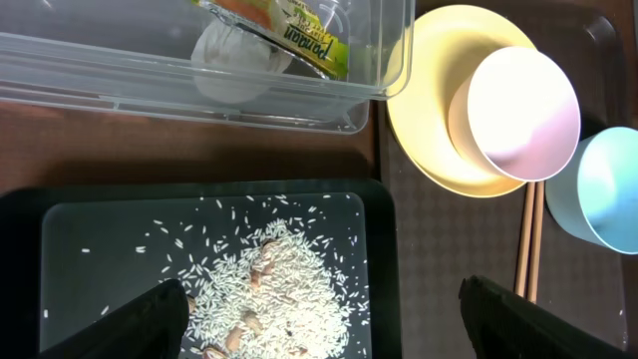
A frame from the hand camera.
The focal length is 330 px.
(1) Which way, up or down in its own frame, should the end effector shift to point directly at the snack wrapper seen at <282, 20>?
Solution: Up
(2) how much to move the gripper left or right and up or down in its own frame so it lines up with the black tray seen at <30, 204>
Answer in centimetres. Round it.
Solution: Left by 20 cm; down by 4 cm
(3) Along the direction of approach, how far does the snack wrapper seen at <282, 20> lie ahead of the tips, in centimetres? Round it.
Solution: 22 cm
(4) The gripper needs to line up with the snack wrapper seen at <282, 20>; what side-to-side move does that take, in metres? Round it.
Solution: Left by 0.03 m
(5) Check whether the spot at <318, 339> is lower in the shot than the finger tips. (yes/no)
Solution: Yes
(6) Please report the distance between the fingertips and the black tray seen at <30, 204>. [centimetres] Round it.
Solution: 23 cm
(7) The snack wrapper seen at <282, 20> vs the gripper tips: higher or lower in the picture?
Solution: Higher
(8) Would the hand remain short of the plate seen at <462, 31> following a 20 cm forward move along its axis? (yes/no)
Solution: Yes
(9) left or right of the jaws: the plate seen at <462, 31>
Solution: Right
